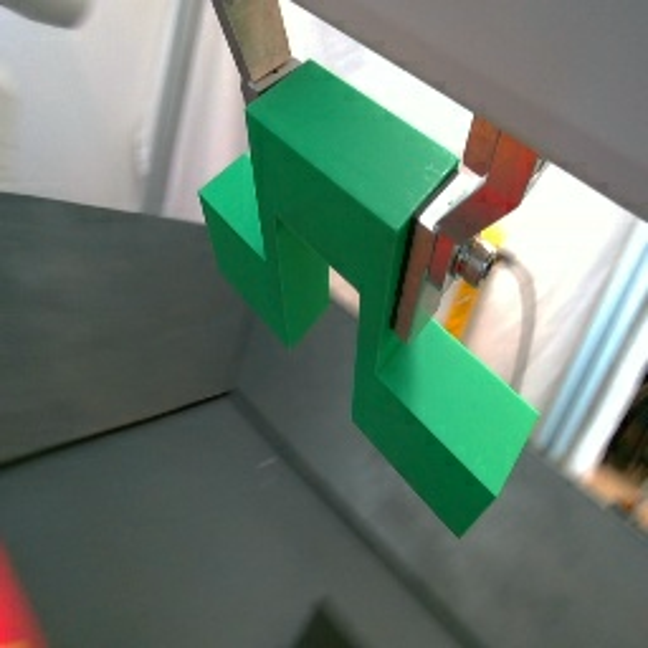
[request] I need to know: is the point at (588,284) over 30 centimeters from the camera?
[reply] yes
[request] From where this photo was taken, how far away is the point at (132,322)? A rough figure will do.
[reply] roughly 50 centimeters
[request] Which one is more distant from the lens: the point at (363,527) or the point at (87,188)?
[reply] the point at (87,188)
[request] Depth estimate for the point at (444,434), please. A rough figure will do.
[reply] roughly 13 centimeters
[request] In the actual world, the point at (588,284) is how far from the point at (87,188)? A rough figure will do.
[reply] roughly 104 centimeters
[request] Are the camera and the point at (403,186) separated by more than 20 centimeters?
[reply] no
